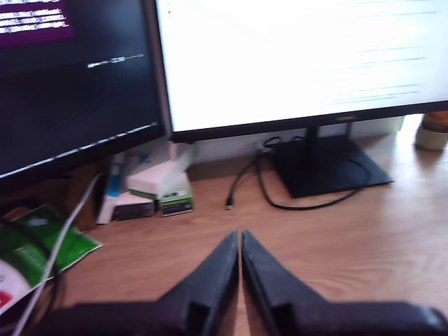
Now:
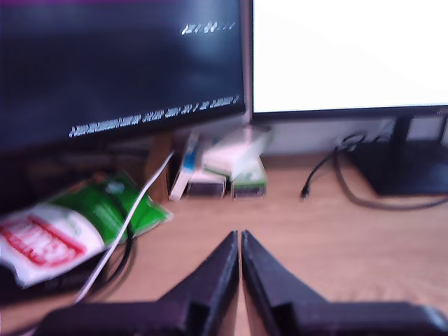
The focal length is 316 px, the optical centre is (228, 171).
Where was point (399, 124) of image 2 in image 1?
[309, 128]
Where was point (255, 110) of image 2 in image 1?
[174, 130]
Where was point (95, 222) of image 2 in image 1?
[18, 264]
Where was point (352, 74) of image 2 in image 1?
[259, 93]
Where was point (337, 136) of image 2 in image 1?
[258, 140]
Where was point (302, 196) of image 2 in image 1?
[227, 205]
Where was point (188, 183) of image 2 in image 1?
[116, 205]
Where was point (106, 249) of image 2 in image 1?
[34, 289]
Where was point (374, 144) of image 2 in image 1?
[292, 144]
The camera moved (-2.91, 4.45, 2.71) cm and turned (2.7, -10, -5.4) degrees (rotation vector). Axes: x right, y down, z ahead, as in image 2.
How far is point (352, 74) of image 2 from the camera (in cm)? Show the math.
Match in image 1: (259, 93)
Lens distortion: small
Without the rotation = (259, 93) rotated by (-2.7, 10, 5.4) degrees = (322, 112)
Disparity in y = 112 − 74 = 38 px
Pixels from centre = 112 − 171 = -59 px
Depth = (focal length × move down − pixels from centre × move ahead) ÷ disparity = (316 × 4.45 − (-59) × 2.71) ÷ 38 = (1406.2 − (-159.89)) ÷ 38 = 1566.09 ÷ 38 = 41.2 cm
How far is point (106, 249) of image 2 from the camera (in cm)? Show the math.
Match in image 1: (34, 289)
Lens distortion: small
Without the rotation = (34, 289) rotated by (-2.7, 10, 5.4) degrees = (91, 280)
Disparity in y = 280 − 249 = 31 px
Pixels from centre = 280 − 171 = 109 px
Depth = (focal length × move down − pixels from centre × move ahead) ÷ disparity = (316 × 4.45 − 109 × 2.71) ÷ 31 = (1406.2 − 295.39) ÷ 31 = 1110.81 ÷ 31 = 35.8 cm
